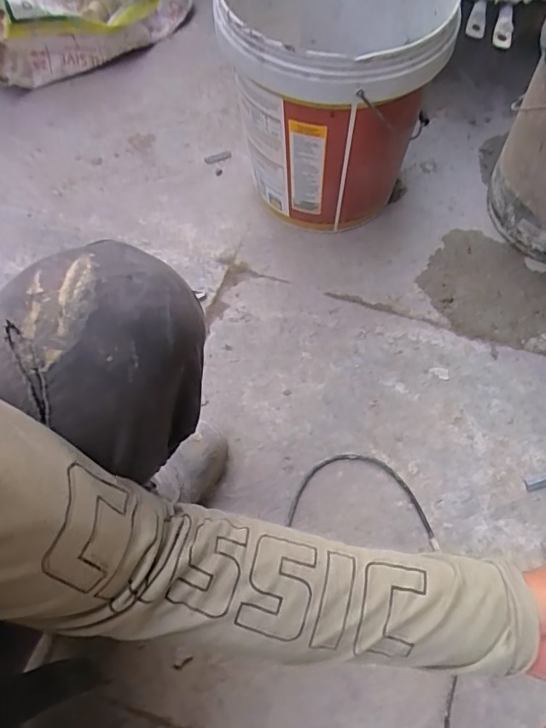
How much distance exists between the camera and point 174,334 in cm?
28.0

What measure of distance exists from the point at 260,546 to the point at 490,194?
769 mm

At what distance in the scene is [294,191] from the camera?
2.523 feet

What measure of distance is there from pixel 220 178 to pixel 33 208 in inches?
13.40

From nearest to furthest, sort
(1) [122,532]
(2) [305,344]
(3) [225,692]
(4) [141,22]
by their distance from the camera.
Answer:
1. (1) [122,532]
2. (3) [225,692]
3. (2) [305,344]
4. (4) [141,22]

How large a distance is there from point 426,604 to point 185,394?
8.05 inches

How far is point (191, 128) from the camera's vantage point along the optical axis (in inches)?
37.98

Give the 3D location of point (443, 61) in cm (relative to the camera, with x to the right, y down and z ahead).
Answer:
(20.7, -36.8, 58.9)

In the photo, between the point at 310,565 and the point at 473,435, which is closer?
the point at 310,565

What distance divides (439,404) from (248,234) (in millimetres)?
420

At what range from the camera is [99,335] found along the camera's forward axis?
0.258 meters

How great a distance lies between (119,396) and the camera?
0.271 meters

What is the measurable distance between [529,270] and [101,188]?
0.780m

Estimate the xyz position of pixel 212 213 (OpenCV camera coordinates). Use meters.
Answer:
(-0.106, -0.265, 0.884)

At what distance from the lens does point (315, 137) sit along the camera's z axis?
648mm

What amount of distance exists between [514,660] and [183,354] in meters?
0.282

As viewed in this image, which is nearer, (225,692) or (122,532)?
(122,532)

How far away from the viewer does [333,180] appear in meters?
0.722

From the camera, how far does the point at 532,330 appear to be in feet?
2.503

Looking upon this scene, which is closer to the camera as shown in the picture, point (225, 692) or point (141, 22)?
point (225, 692)

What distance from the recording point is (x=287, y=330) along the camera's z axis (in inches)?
30.56

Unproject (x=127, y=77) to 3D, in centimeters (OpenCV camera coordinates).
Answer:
(-29.0, -57.6, 102.0)

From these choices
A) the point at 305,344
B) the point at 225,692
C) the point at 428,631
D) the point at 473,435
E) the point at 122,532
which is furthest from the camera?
the point at 305,344
